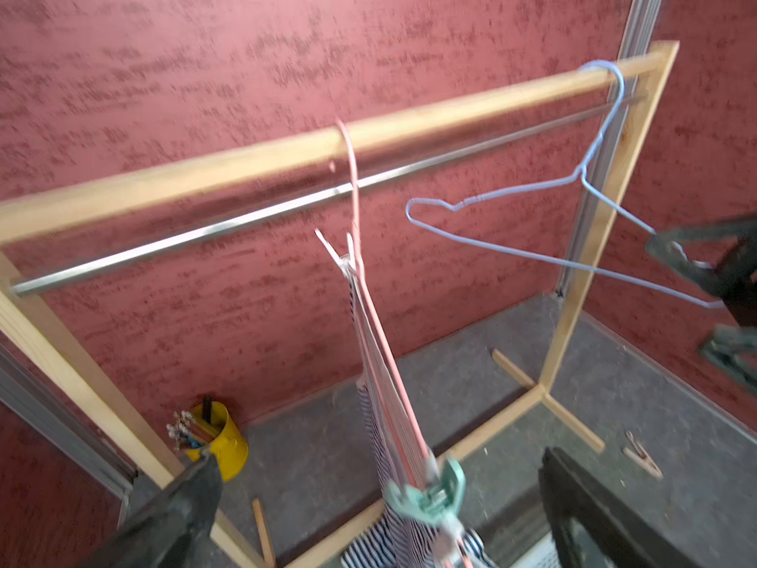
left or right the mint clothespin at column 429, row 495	right
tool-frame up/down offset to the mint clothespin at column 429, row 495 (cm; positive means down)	+9
